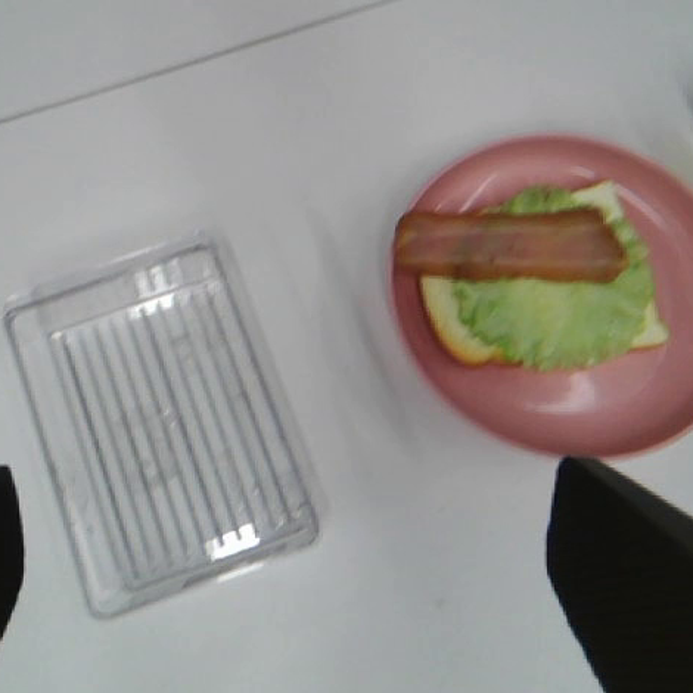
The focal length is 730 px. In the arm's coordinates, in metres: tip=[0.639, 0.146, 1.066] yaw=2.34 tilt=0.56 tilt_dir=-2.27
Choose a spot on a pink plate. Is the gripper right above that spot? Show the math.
Pink plate: at (622, 406)
Where the gripper would land: (306, 478)
Gap right in the image ≈ 0.189 m
Gap up in the image ≈ 0.046 m
Image right, in the arm's axes = (cos(yaw), sin(yaw)) = (cos(2.34), sin(2.34)) = (-0.696, 0.718)
Image up, in the arm's axes = (-sin(yaw), cos(yaw)) = (-0.718, -0.696)
Move = gap right * image right + gap up * image up = 0.189 * (-0.696, 0.718) + 0.046 * (-0.718, -0.696) = (-0.165, 0.104) m
New position = tip + move = (0.639, 0.146) + (-0.165, 0.104) = (0.474, 0.250) m
Length of the move = sqrt((-0.165)^2 + 0.104^2) = 0.195 m
Lined up (within 0.02 m)? 0.195 >= 0.02, so no
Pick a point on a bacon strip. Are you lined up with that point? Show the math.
Bacon strip: at (568, 246)
Where the gripper would land: (306, 478)
Gap right in the image ≈ 0.156 m
Gap up in the image ≈ 0.140 m
Image right, in the arm's axes = (cos(yaw), sin(yaw)) = (cos(2.34), sin(2.34)) = (-0.696, 0.718)
Image up, in the arm's axes = (-sin(yaw), cos(yaw)) = (-0.718, -0.696)
Move = gap right * image right + gap up * image up = 0.156 * (-0.696, 0.718) + 0.140 * (-0.718, -0.696) = (-0.209, 0.015) m
New position = tip + move = (0.639, 0.146) + (-0.209, 0.015) = (0.430, 0.161) m
Length of the move = sqrt((-0.209)^2 + 0.015^2) = 0.210 m
Lined up (within 0.02 m)? 0.210 >= 0.02, so no
